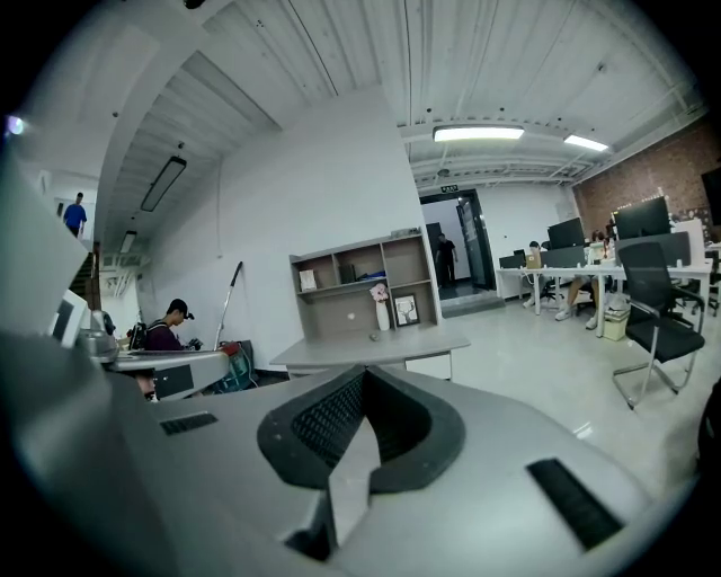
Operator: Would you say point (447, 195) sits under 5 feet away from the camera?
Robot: No.
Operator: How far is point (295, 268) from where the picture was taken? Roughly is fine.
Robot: ~4 feet.
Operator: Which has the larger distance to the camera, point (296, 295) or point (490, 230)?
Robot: Point (490, 230).
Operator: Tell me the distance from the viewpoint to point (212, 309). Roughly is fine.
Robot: ~5 feet.
